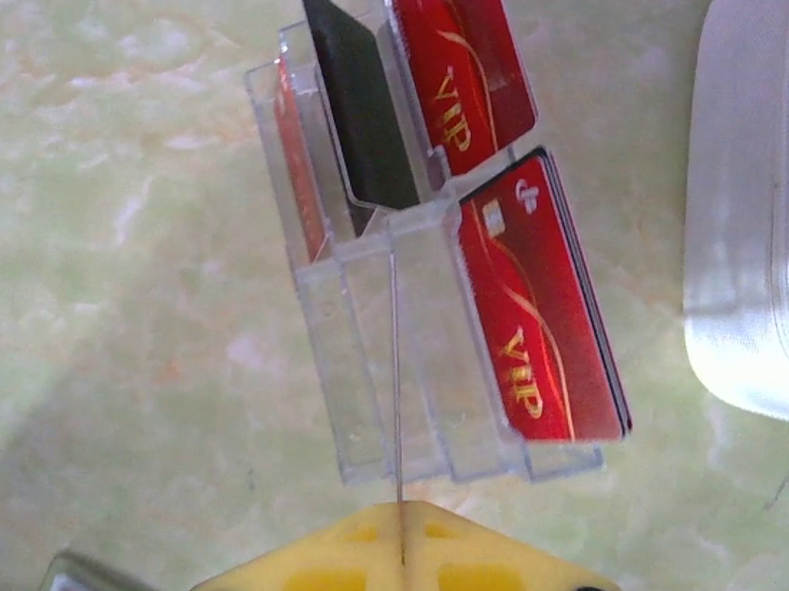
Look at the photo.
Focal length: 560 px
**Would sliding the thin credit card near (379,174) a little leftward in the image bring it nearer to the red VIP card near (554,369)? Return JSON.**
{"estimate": "no"}

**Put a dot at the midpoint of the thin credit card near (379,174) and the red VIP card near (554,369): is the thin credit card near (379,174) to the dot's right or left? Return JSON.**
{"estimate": "left"}

